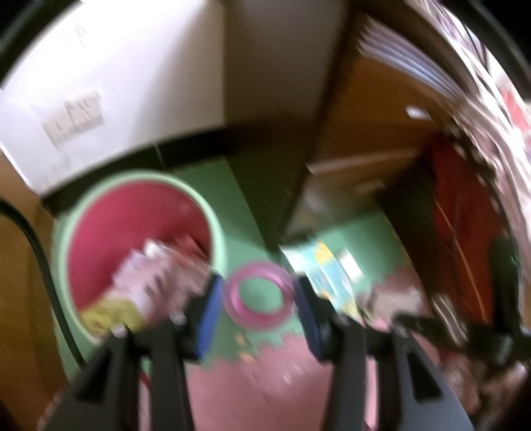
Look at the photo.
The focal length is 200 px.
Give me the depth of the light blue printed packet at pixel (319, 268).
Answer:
Around 45.5 centimetres
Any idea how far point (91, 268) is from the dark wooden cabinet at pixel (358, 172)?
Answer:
Around 46.3 centimetres
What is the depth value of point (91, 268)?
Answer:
Around 24.5 centimetres
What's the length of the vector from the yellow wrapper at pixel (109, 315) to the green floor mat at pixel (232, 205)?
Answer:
Around 42.7 centimetres
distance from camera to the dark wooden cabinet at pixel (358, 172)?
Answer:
Around 29.3 centimetres
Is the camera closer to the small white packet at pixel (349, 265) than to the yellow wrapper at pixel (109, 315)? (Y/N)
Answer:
N
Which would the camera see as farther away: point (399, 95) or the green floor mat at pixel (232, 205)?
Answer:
The green floor mat at pixel (232, 205)
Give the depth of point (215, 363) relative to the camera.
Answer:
Around 35.9 centimetres
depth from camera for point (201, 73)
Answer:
Around 37.1 centimetres
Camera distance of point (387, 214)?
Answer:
Around 58.0 centimetres
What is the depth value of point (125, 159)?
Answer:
Around 47.6 centimetres
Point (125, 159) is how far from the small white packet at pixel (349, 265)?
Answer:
Around 67.8 centimetres
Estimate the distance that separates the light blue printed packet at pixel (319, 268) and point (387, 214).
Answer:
Around 34.3 centimetres
